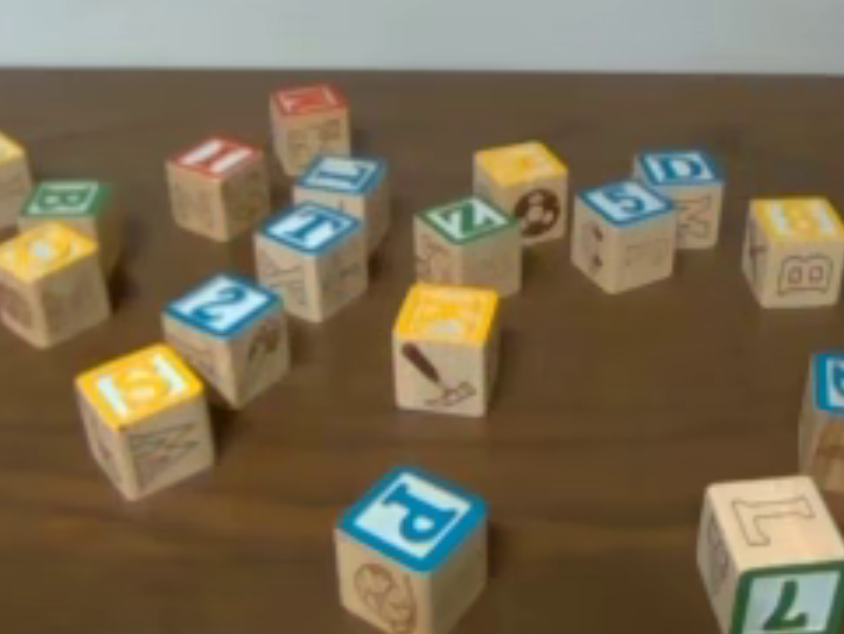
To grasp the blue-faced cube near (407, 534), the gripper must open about 0.041 m.
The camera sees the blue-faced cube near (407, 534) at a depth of 0.288 m.
